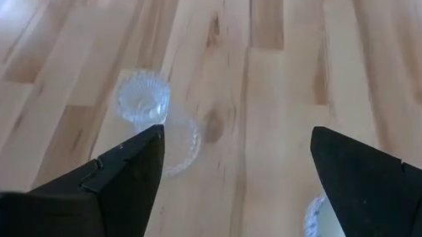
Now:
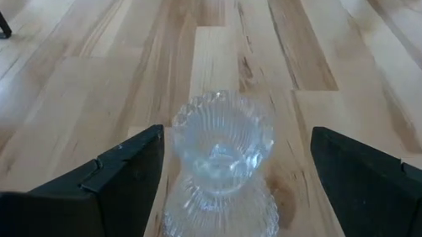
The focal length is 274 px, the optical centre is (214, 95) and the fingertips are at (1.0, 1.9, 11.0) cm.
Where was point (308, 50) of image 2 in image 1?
[272, 13]
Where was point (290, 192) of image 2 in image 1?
[222, 122]
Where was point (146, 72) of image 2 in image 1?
[137, 25]
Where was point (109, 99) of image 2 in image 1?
[108, 46]
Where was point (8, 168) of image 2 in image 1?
[40, 91]
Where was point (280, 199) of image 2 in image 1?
[215, 126]
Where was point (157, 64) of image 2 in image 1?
[146, 17]
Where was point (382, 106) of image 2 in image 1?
[313, 67]
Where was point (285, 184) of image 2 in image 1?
[221, 116]
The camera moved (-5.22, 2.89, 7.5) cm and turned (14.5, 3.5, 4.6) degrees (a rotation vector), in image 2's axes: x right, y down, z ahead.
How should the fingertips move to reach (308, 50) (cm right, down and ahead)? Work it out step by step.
Match in image 1: (272, 13)
Lens distortion: small
With the camera's turn undone = (272, 13) rotated by (-14.5, -3.5, -4.6) degrees = (249, 82)
Parallax in x = 249 − 308 = -59 px
Pixels from centre = 249 − 214 = 35 px
Depth = (focal length × move right − pixels from centre × move ahead) ÷ parallax = (274 × (-5.22) − 35 × 7.5) ÷ (-59) = (-1430.28 − 262.5) ÷ (-59) = -1692.78 ÷ (-59) = 28.7 cm
Right of the camera = (x − centre x) × depth ÷ focal length = (308 − 214) × 28.7 ÷ 274 = 9.8 cm
Down from the camera = (y − centre y) × depth ÷ focal length = (50 − 95) × 28.7 ÷ 274 = -4.7 cm
Offset = (right, down, depth) − fingertips = (9.8, -4.7, 28.7) − (1.0, 1.9, 11.0) = (8.8, -6.6, 17.7) cm
Would closing now pinch that exact spot? no
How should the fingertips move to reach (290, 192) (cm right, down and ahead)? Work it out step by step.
Match in image 1: (222, 122)
Lens distortion: small
With the camera's turn undone = (222, 122) rotated by (-14.5, -3.5, -4.6) degrees = (210, 195)
Parallax in x = 210 − 290 = -80 px
Pixels from centre = 210 − 214 = -4 px
Depth = (focal length × move right − pixels from centre × move ahead) ÷ parallax = (274 × (-5.22) − (-4) × 7.5) ÷ (-80) = (-1430.28 − (-30)) ÷ (-80) = -1400.28 ÷ (-80) = 17.5 cm
Right of the camera = (x − centre x) × depth ÷ focal length = (290 − 214) × 17.5 ÷ 274 = 4.9 cm
Down from the camera = (y − centre y) × depth ÷ focal length = (192 − 95) × 17.5 ÷ 274 = 6.2 cm
Offset = (right, down, depth) − fingertips = (4.9, 6.2, 17.5) − (1.0, 1.9, 11.0) = (3.9, 4.3, 6.5) cm
Would closing now pinch that exact spot? no
